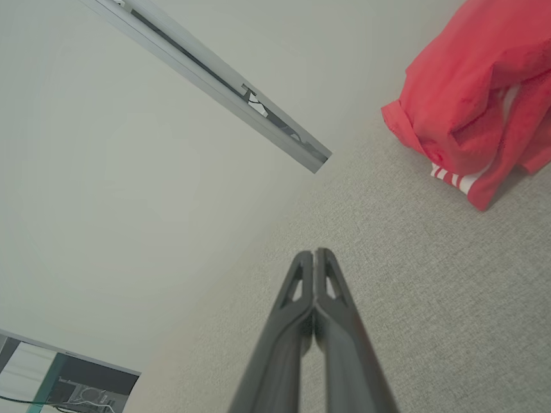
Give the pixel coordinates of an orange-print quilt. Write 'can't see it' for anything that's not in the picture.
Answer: can't see it
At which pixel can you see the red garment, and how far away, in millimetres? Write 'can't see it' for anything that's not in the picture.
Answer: 536,71, 162mm
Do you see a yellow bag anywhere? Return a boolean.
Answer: false
